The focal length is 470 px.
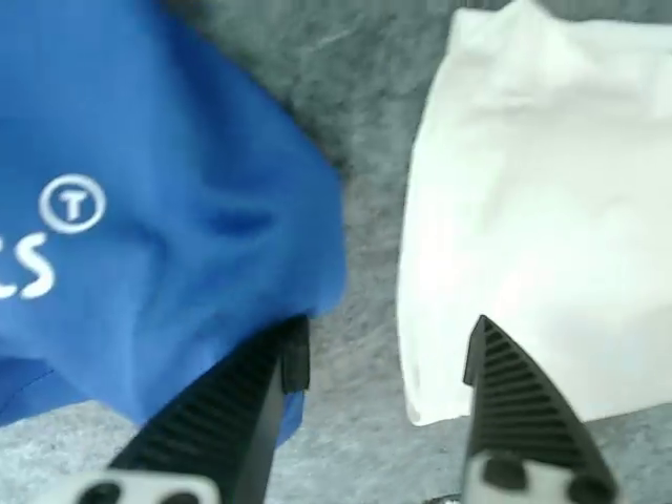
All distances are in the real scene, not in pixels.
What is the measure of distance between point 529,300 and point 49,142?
0.504 feet

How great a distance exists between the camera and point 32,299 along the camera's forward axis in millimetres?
107

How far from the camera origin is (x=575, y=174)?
0.146 m

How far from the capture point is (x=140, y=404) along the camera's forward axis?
4.91 inches

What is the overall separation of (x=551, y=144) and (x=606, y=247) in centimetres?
4.7

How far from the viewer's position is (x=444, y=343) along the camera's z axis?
0.578 ft

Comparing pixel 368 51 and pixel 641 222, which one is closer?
pixel 368 51

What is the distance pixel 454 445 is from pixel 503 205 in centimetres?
12.4

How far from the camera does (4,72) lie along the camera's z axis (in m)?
0.093

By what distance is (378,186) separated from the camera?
14.0cm

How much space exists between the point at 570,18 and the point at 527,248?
0.069m

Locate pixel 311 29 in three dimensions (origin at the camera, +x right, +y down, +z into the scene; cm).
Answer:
(-0.5, -5.3, 11.4)

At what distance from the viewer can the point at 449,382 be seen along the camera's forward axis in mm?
187

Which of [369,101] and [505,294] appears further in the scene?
[505,294]

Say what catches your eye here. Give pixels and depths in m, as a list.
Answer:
- blue shirt (138, 232): 0.108 m

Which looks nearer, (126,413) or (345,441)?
(126,413)

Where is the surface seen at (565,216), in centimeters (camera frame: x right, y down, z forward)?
(7.4, -1.2, 15.3)

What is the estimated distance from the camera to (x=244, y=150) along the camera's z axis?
0.355 ft
